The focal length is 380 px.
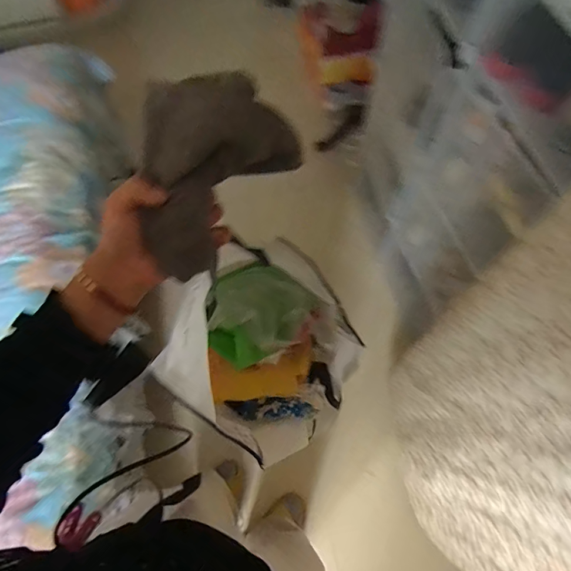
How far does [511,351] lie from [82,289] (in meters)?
0.535

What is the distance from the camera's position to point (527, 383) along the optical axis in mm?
496

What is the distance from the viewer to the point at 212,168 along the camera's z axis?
1.053 ft

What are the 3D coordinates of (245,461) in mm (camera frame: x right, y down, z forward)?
(-129, 562, 1216)

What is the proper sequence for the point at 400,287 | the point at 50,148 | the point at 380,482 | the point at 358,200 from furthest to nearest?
the point at 358,200, the point at 400,287, the point at 380,482, the point at 50,148

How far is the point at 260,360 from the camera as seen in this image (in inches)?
29.28

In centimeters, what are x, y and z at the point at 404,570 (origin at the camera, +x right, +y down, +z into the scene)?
(33.9, 81.3, 108.5)

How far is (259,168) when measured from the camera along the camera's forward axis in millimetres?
355

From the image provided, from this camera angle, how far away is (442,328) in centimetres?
79.4

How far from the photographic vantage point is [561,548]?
0.483 meters

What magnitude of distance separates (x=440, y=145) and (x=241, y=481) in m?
1.121

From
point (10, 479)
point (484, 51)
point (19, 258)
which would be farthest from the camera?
point (19, 258)

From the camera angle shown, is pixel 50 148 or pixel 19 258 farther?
pixel 50 148

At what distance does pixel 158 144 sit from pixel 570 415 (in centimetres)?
51.4

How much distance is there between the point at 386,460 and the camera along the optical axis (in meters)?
1.195

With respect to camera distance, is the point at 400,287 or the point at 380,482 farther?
the point at 400,287

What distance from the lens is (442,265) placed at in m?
1.145

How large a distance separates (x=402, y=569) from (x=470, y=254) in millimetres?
913

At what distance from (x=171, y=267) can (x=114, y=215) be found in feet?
0.214

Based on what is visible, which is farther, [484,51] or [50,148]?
[50,148]

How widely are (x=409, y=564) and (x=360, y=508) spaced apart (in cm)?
18.5

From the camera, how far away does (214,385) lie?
2.340ft

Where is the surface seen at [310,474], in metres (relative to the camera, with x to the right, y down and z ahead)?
(0.081, 0.616, 1.238)
